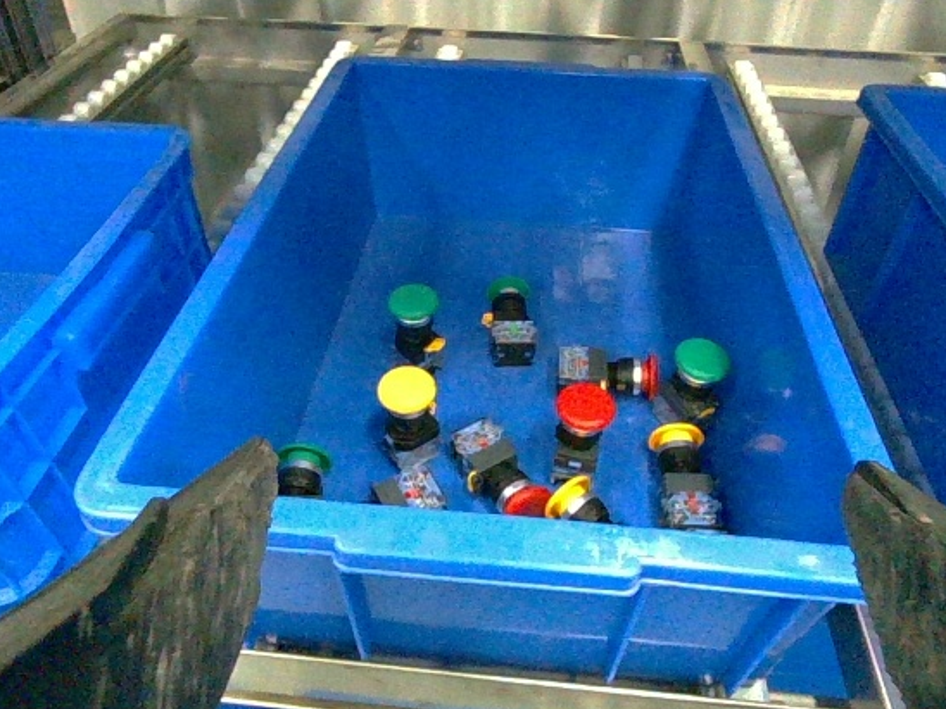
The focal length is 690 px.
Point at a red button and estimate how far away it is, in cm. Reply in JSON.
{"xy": [586, 409], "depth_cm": 46.0}
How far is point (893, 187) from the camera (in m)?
0.549
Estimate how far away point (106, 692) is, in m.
0.065
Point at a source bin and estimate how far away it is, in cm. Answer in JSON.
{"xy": [460, 535], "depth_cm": 27.6}
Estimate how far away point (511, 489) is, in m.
0.448
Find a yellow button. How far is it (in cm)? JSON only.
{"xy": [404, 392], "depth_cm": 46.4}
